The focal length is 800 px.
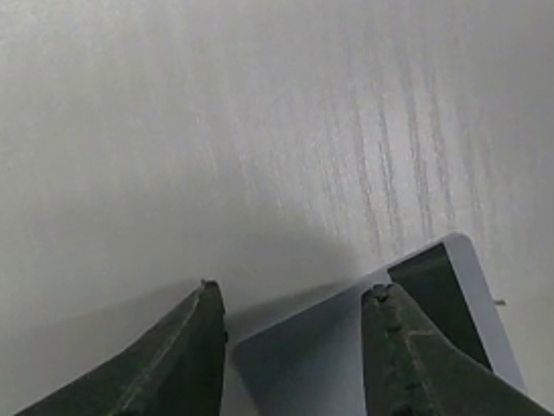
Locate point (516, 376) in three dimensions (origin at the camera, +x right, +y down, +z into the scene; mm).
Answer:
(52, 37, 170)

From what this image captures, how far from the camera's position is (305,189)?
152 millimetres

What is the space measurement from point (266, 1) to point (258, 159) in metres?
0.029

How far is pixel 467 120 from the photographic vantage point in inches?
6.09

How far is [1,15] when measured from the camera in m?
0.135

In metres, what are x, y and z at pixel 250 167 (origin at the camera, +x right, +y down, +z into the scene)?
(-0.005, -0.008, 0.149)

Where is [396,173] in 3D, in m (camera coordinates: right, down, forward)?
(0.024, -0.007, 0.154)

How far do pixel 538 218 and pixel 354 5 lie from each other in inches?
2.32

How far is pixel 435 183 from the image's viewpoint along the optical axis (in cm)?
15.6

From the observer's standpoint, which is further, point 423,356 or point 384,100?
point 384,100

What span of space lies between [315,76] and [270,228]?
30mm

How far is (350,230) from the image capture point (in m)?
0.155

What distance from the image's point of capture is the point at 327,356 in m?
0.160

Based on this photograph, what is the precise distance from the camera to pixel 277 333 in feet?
0.516

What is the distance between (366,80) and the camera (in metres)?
0.149

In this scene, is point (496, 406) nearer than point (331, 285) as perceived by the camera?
Yes

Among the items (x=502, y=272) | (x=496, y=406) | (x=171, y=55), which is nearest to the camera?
(x=496, y=406)

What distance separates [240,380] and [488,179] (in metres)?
0.064

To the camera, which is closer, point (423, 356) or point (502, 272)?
point (423, 356)

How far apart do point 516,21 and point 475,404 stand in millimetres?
91

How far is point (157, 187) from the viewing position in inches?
5.76

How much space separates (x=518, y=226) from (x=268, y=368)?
0.193ft

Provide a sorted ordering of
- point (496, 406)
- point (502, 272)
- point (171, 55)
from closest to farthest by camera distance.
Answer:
point (496, 406) < point (171, 55) < point (502, 272)
